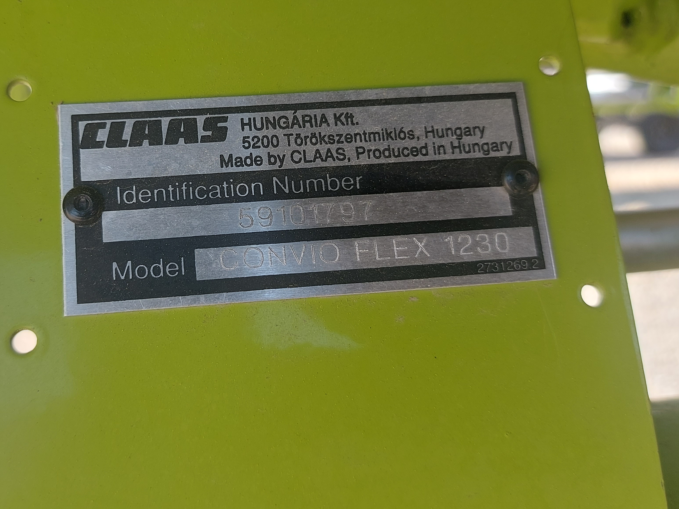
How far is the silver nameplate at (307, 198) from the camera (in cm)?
14.8
